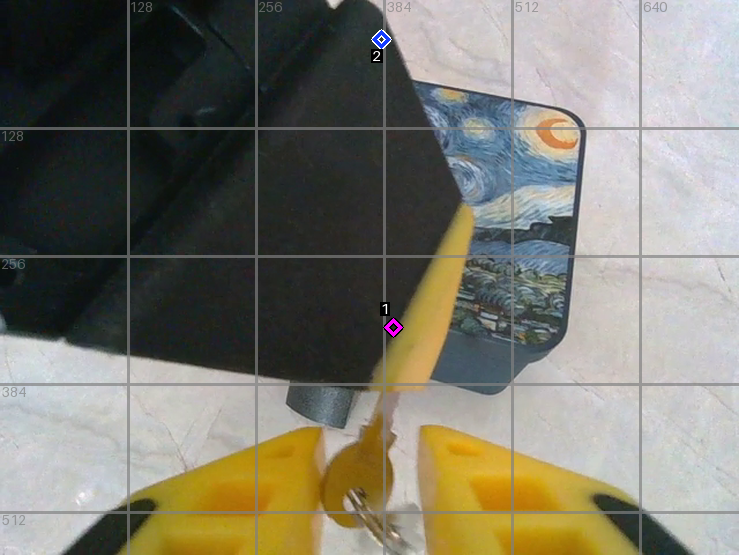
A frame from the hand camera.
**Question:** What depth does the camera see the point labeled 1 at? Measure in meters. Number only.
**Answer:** 0.066

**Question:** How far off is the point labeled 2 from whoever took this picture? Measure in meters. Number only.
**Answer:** 0.064

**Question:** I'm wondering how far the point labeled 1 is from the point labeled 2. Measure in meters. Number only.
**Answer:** 0.041

